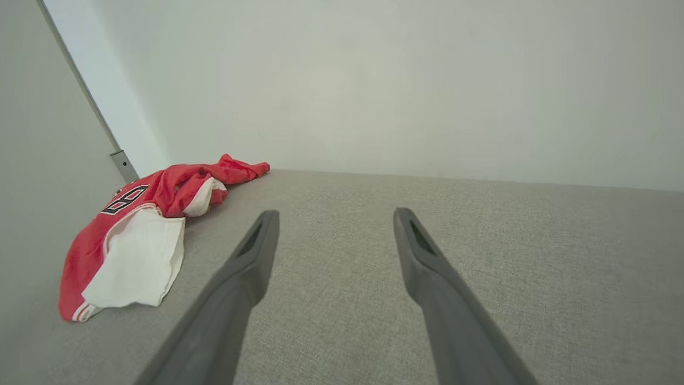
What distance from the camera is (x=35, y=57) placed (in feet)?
2.695

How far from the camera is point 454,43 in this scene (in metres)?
0.458

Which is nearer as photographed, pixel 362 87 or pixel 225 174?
pixel 225 174

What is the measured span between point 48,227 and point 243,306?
117.0 cm

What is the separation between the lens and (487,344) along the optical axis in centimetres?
5.8

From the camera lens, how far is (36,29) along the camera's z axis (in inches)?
32.23

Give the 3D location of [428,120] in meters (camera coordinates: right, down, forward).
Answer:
(0.157, -0.130, 0.529)

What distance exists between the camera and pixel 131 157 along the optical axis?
1061 mm

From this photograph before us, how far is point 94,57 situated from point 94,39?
2.30 inches

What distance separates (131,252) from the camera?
31.6 cm

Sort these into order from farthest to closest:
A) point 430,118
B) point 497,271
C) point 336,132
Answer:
1. point 336,132
2. point 430,118
3. point 497,271

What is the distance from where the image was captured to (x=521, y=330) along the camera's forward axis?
0.550 ft

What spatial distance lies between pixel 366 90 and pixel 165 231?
419 mm

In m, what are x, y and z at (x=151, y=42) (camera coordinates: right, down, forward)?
(-0.546, -0.431, 0.843)

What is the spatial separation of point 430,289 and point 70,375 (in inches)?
12.91

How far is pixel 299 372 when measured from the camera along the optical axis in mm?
179

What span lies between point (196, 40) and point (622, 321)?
92.0 centimetres

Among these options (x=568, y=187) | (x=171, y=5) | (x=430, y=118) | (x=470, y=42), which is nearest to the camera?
(x=568, y=187)

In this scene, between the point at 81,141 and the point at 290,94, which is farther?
the point at 81,141

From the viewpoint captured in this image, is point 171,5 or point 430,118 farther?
point 171,5

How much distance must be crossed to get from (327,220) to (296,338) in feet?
0.480

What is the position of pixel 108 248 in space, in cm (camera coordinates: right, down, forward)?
(-26.9, 6.4, 32.6)

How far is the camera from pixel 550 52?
1.311 ft
